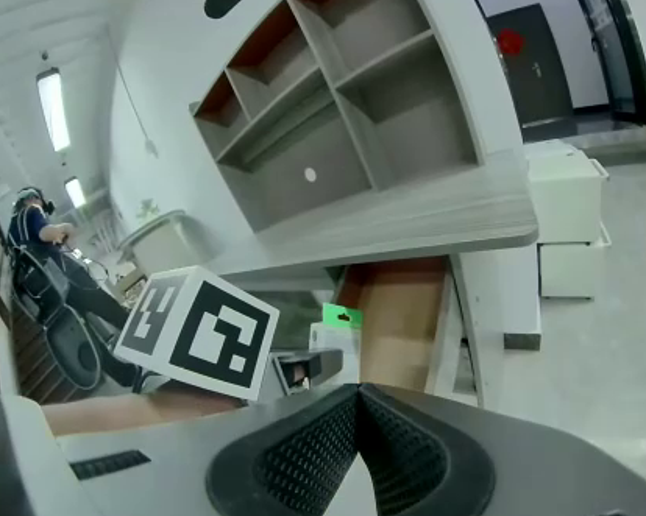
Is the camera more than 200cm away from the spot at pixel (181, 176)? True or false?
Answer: False.
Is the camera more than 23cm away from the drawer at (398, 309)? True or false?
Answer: True.
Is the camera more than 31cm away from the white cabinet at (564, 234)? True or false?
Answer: True.
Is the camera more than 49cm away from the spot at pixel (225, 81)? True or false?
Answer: True.
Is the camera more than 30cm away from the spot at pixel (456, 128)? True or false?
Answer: True.
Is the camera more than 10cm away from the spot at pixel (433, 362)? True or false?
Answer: True.
